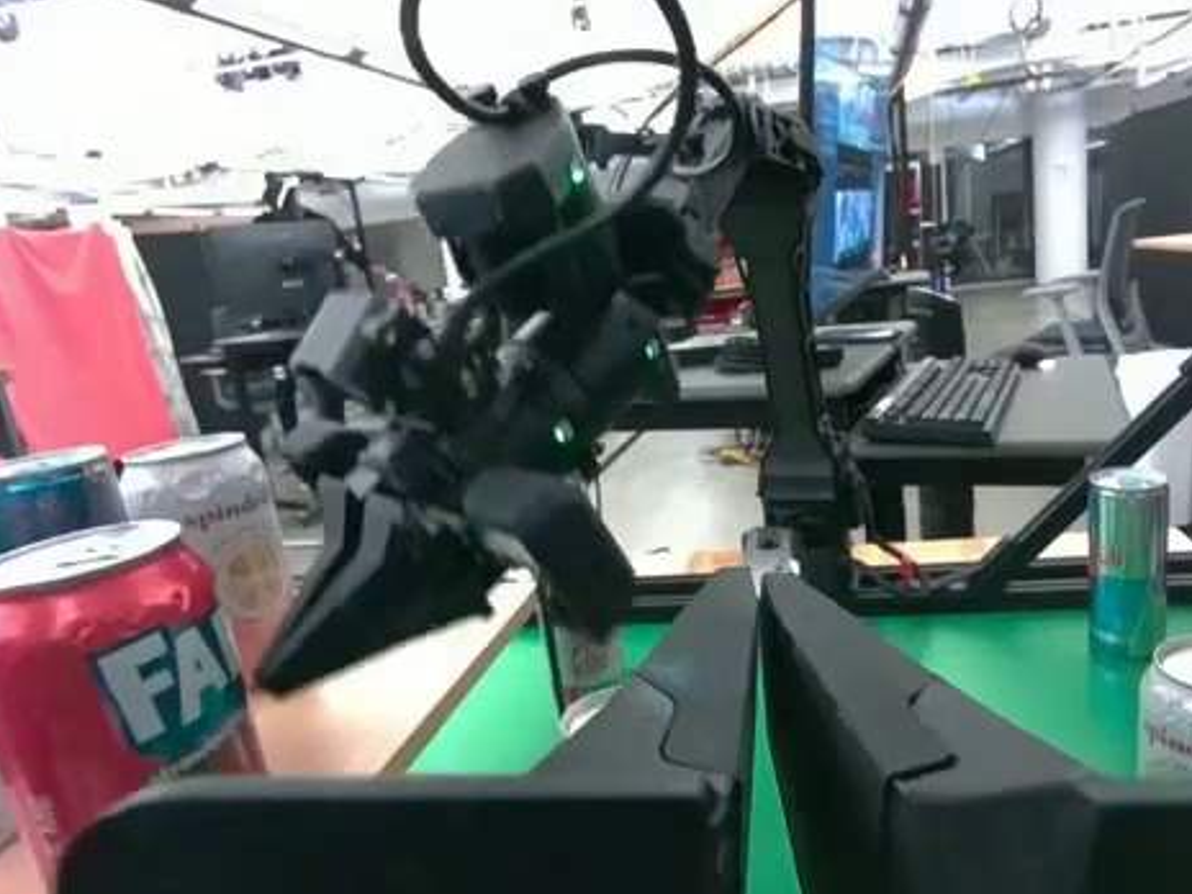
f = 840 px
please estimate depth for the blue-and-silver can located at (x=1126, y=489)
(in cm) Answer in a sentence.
The blue-and-silver can located at (x=1126, y=489) is at a depth of 59 centimetres.
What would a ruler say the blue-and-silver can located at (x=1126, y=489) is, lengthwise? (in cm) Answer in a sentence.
In the real world, the longest dimension of the blue-and-silver can located at (x=1126, y=489) is about 14 centimetres.
